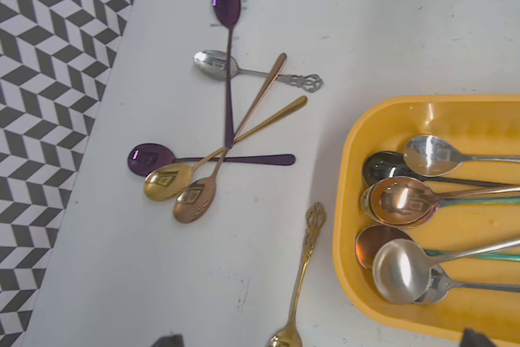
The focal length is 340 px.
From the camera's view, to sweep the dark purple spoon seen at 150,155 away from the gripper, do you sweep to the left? yes
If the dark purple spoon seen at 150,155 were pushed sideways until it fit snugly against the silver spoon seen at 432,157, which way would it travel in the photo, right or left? right
